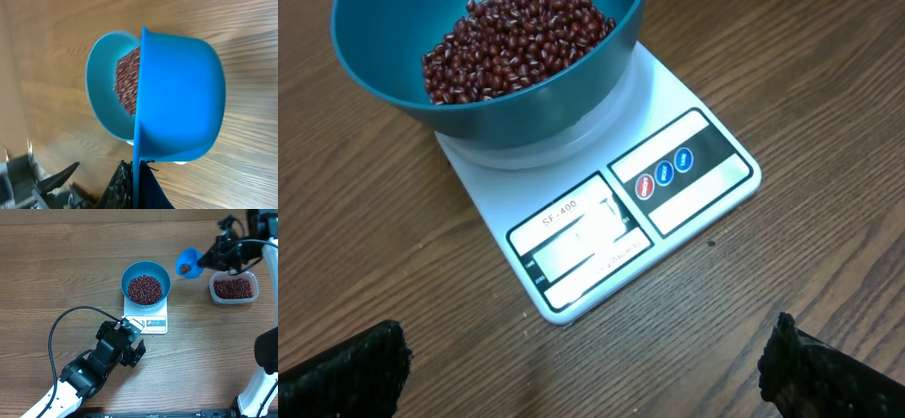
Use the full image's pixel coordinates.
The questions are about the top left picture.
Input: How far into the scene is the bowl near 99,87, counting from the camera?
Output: around 35.4 cm
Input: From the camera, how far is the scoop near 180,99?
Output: around 9.7 cm
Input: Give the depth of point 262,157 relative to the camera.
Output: around 27.1 cm
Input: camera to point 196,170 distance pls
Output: around 34.7 cm
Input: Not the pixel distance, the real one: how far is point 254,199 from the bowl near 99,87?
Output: around 31.7 cm
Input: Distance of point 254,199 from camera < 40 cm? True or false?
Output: true
